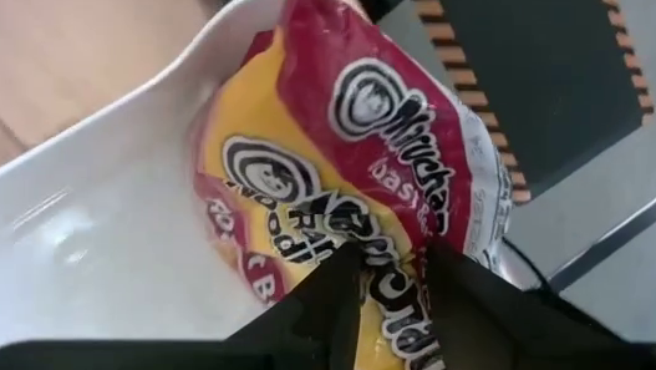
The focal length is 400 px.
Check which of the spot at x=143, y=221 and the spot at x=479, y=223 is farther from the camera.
The more distant is the spot at x=143, y=221.
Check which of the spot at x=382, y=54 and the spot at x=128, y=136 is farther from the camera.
The more distant is the spot at x=128, y=136.
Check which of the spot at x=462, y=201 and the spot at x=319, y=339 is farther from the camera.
The more distant is the spot at x=462, y=201.
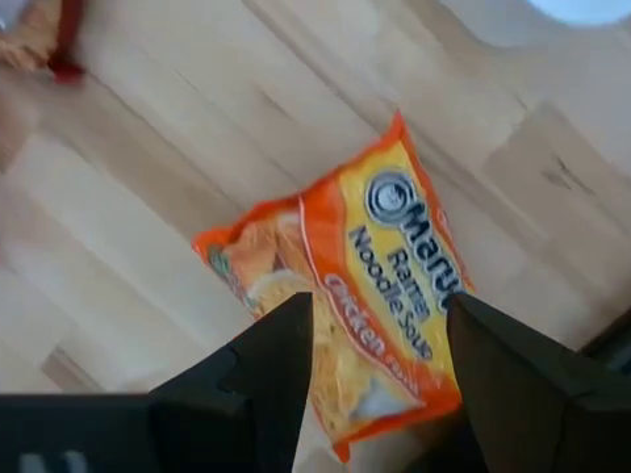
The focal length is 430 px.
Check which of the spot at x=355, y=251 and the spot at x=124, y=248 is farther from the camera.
The more distant is the spot at x=124, y=248.
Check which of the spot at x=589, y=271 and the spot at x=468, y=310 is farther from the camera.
The more distant is the spot at x=589, y=271.
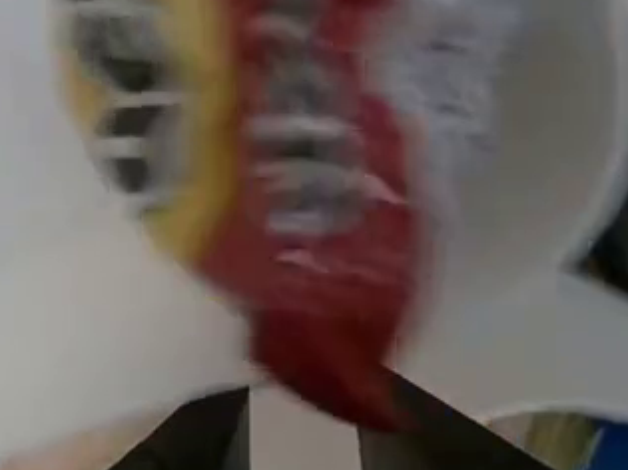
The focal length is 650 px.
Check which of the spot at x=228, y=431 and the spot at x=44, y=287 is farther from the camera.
The more distant is the spot at x=44, y=287.
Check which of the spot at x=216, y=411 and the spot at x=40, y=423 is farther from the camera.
The more distant is the spot at x=40, y=423.
